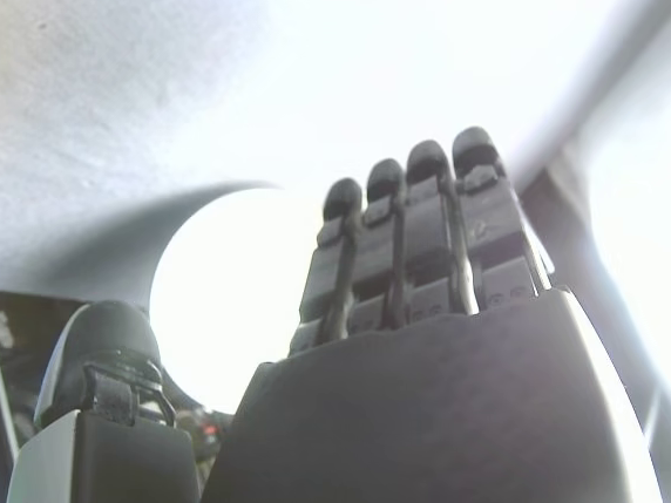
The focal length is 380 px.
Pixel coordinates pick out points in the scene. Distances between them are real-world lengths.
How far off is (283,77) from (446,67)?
0.437 feet

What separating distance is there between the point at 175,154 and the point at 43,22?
0.11 m

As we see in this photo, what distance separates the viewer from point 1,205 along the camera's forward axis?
235 mm

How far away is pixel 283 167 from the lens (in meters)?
0.33

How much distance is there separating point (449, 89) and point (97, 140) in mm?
258

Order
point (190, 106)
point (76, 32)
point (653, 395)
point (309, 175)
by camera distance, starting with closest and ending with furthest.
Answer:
point (76, 32), point (190, 106), point (309, 175), point (653, 395)

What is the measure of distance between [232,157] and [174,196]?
5.6 centimetres

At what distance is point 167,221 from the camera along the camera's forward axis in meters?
0.33

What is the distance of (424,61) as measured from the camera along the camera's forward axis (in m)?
0.28

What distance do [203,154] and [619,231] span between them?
1.926 feet

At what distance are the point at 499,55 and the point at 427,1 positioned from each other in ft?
0.37

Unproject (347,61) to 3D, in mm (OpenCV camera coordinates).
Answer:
(8, -118, 246)

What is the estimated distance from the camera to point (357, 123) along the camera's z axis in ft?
1.02

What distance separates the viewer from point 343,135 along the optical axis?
318 mm

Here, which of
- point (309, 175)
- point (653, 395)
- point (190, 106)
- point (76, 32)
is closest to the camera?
point (76, 32)

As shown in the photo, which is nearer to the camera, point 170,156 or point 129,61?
point 129,61

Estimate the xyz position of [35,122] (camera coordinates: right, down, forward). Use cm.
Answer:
(-14.7, -6.3, 19.5)

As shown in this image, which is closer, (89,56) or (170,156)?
(89,56)

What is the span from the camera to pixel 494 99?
371mm

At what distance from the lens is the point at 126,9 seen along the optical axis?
0.540 feet

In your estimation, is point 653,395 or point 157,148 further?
point 653,395

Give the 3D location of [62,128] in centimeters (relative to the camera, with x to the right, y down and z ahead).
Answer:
(-13.9, -6.3, 20.4)

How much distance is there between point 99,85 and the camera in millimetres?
191
